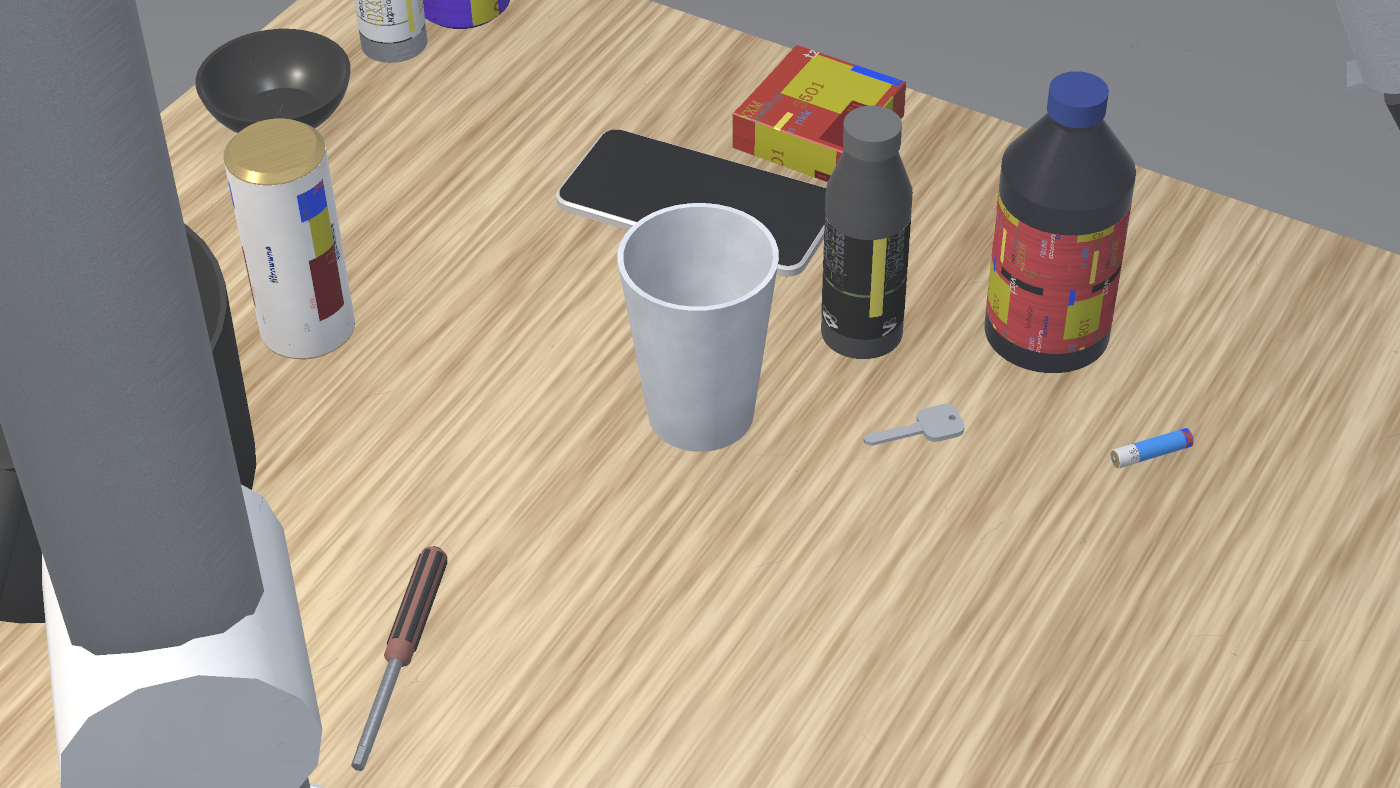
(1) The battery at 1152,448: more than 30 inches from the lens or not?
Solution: yes
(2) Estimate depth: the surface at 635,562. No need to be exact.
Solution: around 45 inches
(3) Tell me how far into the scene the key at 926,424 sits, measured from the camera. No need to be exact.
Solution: around 47 inches
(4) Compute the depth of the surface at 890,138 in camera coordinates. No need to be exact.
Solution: around 45 inches
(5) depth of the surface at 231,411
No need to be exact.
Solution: around 44 inches
